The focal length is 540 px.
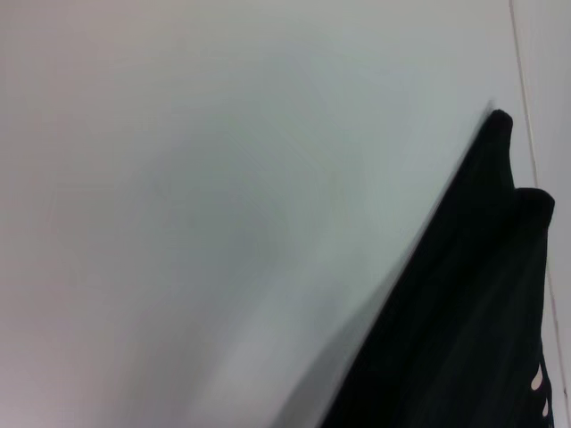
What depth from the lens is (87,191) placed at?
0.380 ft

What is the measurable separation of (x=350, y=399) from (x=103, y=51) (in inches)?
5.77

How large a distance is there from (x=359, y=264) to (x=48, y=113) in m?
0.13

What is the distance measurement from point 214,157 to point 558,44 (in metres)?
0.34

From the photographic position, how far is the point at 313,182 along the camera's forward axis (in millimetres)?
176

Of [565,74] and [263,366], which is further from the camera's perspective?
[565,74]

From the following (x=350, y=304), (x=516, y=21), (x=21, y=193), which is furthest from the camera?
(x=516, y=21)

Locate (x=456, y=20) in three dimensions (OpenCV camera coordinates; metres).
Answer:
(0.080, -0.090, 0.249)

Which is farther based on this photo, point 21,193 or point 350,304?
point 350,304

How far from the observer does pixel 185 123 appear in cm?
13.4

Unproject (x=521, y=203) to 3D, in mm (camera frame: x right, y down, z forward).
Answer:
(123, -7, 280)

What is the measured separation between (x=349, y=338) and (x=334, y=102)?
87 mm

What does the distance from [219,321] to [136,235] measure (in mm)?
38

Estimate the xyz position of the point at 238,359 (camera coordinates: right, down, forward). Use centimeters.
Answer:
(-1.2, 4.1, 15.7)

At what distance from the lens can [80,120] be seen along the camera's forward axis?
113 millimetres

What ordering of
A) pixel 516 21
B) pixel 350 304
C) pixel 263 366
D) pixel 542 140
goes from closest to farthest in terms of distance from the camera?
pixel 263 366
pixel 350 304
pixel 516 21
pixel 542 140

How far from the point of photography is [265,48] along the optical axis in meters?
0.15

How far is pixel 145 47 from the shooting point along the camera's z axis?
123 millimetres

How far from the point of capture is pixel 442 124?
9.76 inches

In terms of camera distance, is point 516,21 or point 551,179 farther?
point 551,179

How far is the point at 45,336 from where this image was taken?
0.11m

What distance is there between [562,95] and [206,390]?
37.7cm

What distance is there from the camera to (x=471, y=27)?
0.26 m
